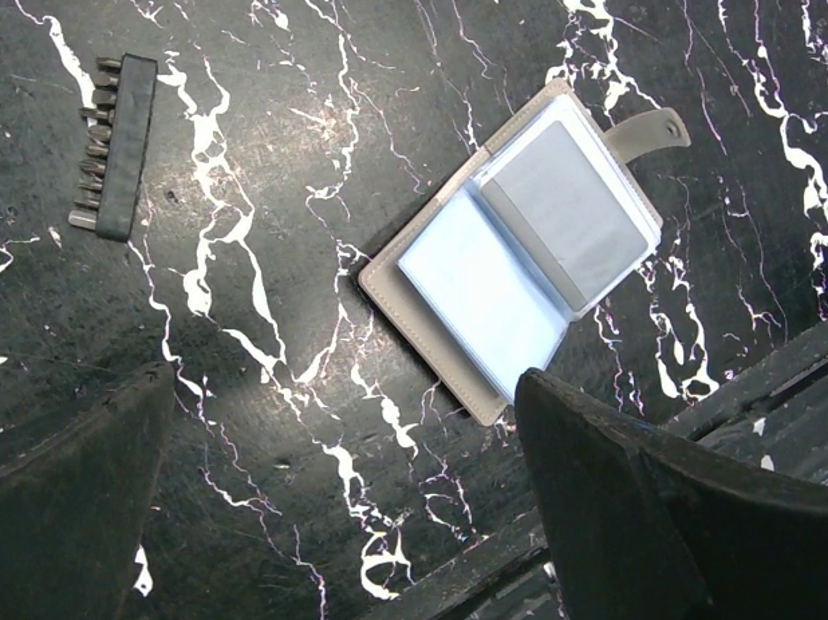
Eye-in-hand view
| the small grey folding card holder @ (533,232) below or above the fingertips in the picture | above |
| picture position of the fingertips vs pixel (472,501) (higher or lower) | higher |
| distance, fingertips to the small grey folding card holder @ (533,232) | 18 cm |
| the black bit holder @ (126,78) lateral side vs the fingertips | left |
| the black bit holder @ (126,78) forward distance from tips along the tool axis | 15 cm |
